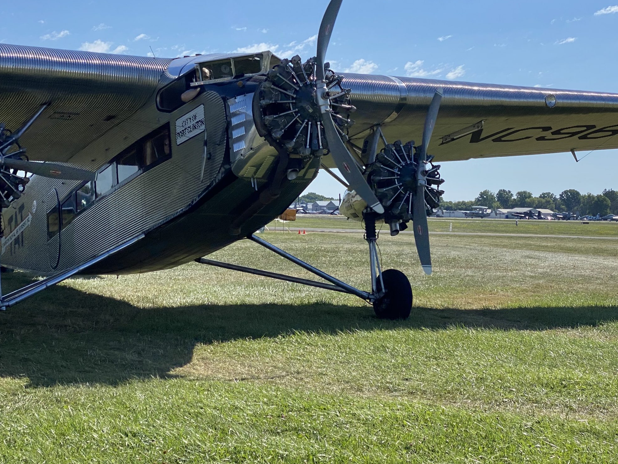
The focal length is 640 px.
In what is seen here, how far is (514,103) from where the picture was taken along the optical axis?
484 inches

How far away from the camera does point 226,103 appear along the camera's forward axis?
8698mm

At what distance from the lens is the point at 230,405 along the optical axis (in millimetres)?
5689

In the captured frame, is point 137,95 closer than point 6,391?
No

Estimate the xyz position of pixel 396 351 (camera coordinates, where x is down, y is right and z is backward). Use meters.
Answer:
(1.53, 1.12, -8.33)

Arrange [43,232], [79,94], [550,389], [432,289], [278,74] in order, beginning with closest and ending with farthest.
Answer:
[550,389], [278,74], [79,94], [43,232], [432,289]

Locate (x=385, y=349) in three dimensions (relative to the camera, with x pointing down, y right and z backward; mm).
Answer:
(1529, 995, -8462)

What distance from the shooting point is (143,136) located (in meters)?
10.2

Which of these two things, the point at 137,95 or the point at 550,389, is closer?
the point at 550,389

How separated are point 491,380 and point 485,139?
29.0ft

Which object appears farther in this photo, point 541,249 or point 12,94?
point 541,249

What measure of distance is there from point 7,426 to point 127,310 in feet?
23.6

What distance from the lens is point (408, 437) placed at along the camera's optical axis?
5.00 m

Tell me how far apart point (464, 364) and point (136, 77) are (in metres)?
6.15

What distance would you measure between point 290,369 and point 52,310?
6.58m

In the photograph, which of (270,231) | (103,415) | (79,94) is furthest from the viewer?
(270,231)

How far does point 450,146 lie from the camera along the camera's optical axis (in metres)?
14.8

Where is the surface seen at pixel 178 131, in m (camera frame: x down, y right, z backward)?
(-1.51, -1.96, -9.52)

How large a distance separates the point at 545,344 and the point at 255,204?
446 centimetres

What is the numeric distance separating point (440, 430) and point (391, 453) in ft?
2.15

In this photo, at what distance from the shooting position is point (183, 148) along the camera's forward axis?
942cm

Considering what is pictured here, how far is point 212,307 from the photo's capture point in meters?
12.4

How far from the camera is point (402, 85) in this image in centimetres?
1145
